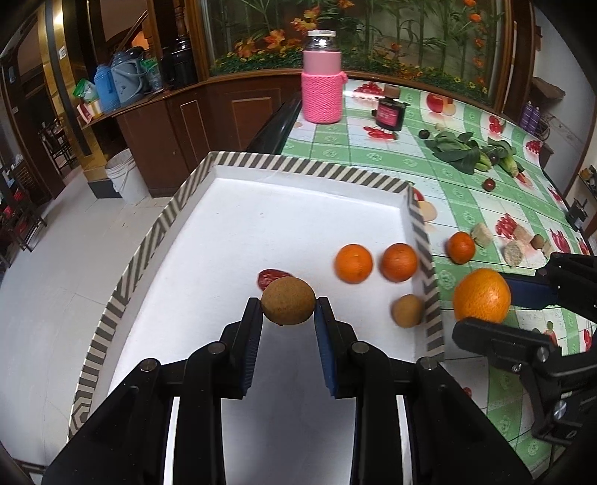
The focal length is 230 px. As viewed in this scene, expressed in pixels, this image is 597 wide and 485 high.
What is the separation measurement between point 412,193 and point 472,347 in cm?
17.1

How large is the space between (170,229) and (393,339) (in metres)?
0.21

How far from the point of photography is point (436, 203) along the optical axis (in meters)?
0.24

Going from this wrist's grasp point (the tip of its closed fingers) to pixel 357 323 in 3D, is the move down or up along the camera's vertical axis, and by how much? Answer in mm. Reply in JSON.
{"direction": "down", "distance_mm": 24}

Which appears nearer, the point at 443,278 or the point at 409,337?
the point at 409,337

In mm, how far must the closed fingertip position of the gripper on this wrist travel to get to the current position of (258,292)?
48

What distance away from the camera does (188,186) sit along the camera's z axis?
205 millimetres

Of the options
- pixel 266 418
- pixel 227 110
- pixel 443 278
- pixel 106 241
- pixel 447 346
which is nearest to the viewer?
pixel 266 418

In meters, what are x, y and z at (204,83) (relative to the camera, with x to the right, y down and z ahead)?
(-0.455, -0.888, 0.976)

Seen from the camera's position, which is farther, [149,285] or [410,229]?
[410,229]

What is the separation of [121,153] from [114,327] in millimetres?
1824

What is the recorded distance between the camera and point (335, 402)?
12.3 cm

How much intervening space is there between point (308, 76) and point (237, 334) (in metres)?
0.41

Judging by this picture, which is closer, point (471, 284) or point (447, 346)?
point (471, 284)

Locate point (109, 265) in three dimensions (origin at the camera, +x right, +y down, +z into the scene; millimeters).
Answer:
(-1103, 127, 1115)

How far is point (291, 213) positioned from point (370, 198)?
89 millimetres

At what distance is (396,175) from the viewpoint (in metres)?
0.28

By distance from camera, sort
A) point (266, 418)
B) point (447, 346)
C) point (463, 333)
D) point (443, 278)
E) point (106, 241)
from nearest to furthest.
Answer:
point (463, 333), point (266, 418), point (447, 346), point (443, 278), point (106, 241)

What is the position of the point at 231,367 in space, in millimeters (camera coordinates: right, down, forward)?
(-20, 44, 72)

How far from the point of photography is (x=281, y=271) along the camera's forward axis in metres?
0.17

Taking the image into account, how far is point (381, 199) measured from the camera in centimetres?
23.3

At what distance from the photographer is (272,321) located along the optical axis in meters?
0.11

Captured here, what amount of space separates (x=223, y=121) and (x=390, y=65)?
3.352 feet

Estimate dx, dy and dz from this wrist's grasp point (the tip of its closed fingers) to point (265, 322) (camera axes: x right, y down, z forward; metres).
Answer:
(-0.015, 0.021, 0.029)

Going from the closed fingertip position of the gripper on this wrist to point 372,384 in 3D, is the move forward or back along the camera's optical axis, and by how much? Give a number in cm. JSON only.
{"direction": "back", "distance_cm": 7.2}

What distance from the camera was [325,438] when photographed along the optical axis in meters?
0.11

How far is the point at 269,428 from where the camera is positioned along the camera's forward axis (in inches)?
4.43
